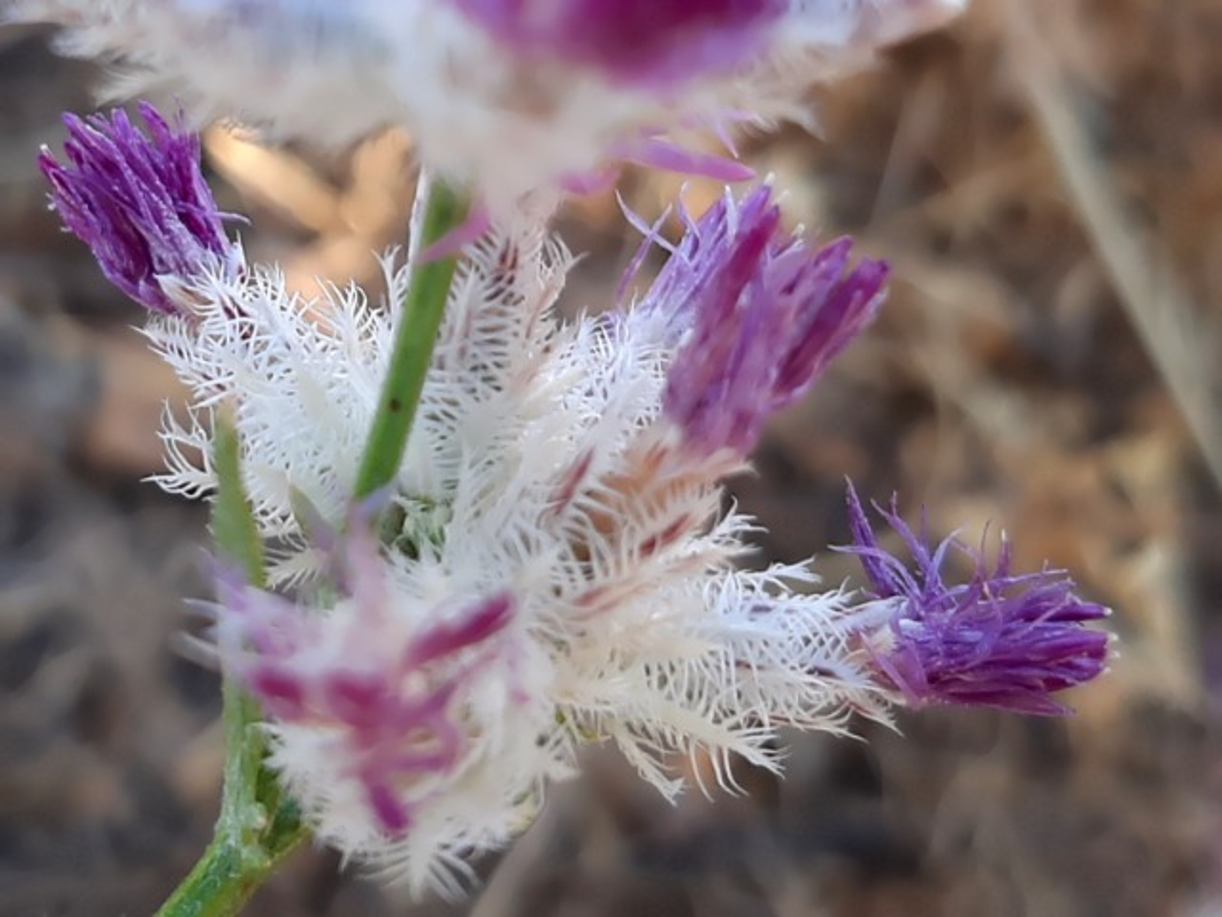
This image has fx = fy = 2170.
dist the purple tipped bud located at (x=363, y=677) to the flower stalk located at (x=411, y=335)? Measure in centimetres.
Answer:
1.3 centimetres
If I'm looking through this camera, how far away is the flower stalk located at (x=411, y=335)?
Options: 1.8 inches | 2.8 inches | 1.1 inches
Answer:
2.8 inches
